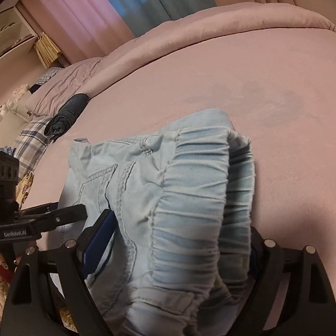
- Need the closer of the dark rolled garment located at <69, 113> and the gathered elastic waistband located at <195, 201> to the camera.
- The gathered elastic waistband is closest.
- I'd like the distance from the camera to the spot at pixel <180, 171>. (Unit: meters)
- Its depth is about 0.076 m.
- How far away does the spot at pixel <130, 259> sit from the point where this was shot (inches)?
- Estimated at 3.6 in.
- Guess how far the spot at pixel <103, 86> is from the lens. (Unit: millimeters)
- That's 613 mm.
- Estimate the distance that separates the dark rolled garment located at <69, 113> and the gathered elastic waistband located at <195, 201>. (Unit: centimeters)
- ~68.8 cm
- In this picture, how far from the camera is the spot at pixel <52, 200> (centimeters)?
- 27.3 cm.
